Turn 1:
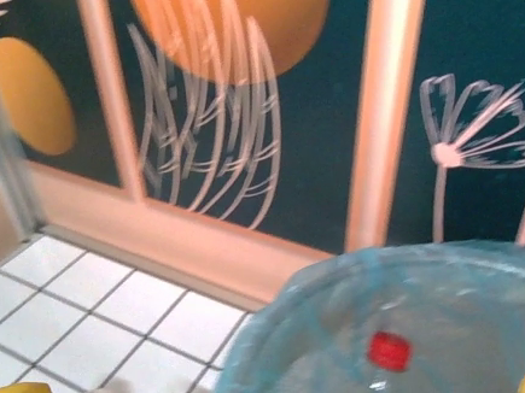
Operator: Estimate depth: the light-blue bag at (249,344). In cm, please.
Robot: approximately 26.2 cm
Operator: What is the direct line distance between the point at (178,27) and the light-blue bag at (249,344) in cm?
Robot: approximately 38.2 cm
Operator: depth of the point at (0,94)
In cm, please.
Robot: approximately 74.2 cm
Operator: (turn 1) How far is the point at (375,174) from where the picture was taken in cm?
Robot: approximately 49.8 cm
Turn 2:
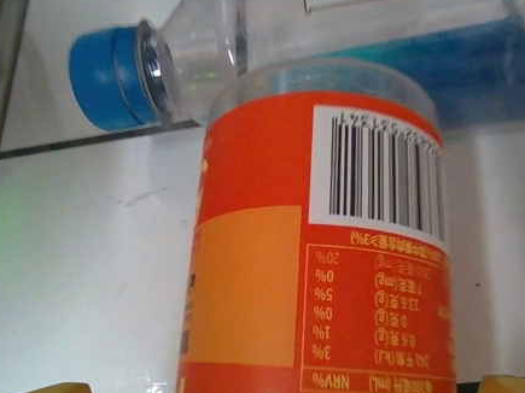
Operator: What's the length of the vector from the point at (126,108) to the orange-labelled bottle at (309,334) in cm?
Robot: approximately 9.5 cm
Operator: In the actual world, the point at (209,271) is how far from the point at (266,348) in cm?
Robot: approximately 2.0 cm
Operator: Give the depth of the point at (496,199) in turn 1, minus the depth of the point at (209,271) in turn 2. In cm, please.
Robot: 35.8 cm
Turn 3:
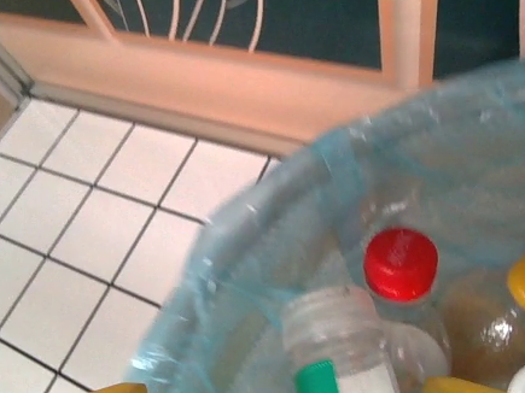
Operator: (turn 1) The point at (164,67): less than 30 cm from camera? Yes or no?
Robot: no
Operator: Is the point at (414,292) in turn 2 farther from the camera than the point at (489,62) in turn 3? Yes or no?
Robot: no
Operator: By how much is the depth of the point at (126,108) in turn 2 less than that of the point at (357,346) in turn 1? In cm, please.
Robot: 20.5 cm
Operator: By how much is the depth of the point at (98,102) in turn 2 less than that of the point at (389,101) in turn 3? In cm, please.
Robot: 29.8 cm
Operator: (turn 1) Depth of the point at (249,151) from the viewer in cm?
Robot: approximately 56.5 cm
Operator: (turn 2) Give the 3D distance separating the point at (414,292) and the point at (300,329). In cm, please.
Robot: approximately 2.2 cm
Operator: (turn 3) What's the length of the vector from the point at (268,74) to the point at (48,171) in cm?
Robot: approximately 32.5 cm
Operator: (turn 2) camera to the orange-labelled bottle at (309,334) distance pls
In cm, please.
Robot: approximately 7.6 cm
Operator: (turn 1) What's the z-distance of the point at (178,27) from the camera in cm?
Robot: approximately 52.5 cm
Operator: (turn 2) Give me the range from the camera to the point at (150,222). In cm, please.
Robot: approximately 16.2 cm
